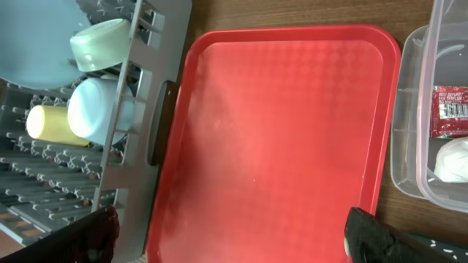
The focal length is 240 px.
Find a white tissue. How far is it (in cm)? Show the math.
Pixel: (450, 171)
Endpoints: (451, 141), (451, 182)
Size in pixels = 182 - 141 = 41 px
Real size ≈ 3.8 cm
Depth = focal length · real size / size in pixels = 240 · 3.8 / 41 = 22.2 cm
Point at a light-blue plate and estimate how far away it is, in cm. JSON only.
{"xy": [39, 22], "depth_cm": 42.0}
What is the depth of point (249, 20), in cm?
37.0
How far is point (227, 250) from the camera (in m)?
0.332
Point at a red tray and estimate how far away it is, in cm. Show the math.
Pixel: (273, 163)
Endpoints: (172, 129), (382, 164)
Size in pixels = √((382 - 172)² + (164 - 129)²) = 213 px
Real size ≈ 29.6 cm
Depth = focal length · real size / size in pixels = 240 · 29.6 / 213 = 33.4 cm
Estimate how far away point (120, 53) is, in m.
0.356
